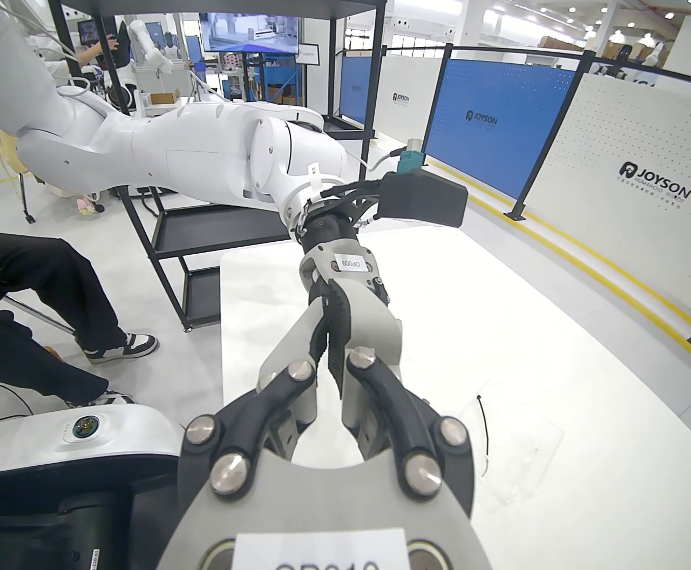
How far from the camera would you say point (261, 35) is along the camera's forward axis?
204.7 cm

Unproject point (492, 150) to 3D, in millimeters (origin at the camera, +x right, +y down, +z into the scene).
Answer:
(1050, -891, 1739)

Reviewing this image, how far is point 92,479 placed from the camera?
0.48 meters

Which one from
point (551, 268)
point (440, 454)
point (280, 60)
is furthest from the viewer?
point (280, 60)

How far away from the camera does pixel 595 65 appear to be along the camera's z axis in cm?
122.1

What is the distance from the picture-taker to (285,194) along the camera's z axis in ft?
0.85

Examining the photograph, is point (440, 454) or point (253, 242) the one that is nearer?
point (440, 454)

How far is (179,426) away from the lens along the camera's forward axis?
54.1 centimetres

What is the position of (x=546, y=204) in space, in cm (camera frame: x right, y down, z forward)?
(131.0, -47.9, 159.1)

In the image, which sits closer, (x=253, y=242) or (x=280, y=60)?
(x=253, y=242)

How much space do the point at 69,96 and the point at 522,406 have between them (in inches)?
26.55

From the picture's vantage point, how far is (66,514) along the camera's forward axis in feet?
1.47

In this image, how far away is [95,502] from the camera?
0.47 metres

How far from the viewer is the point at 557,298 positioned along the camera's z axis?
1334 mm

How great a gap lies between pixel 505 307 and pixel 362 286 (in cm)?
46.0

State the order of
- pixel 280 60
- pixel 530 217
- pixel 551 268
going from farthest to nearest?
pixel 280 60 > pixel 530 217 > pixel 551 268

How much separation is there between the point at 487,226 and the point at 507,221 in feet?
0.45

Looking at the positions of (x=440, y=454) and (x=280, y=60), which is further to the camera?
(x=280, y=60)

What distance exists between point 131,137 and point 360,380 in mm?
379

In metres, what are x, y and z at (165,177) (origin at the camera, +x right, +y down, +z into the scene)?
(-0.205, -0.123, 0.307)

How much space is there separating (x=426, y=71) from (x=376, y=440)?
2.58 metres

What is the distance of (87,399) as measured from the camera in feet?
2.26

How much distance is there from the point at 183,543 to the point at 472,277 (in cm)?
55.6
